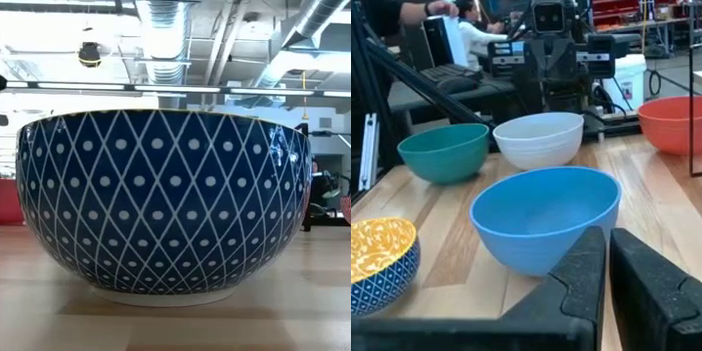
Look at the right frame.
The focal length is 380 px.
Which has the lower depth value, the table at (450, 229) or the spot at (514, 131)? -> The table at (450, 229).
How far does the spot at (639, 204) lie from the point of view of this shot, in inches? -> Approximately 18.6 inches.
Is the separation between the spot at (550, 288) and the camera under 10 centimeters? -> Yes.
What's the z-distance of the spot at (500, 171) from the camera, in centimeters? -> Approximately 66.3 centimeters.
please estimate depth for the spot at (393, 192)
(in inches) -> Approximately 25.8 inches.
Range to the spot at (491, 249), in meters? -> Approximately 0.358 meters.
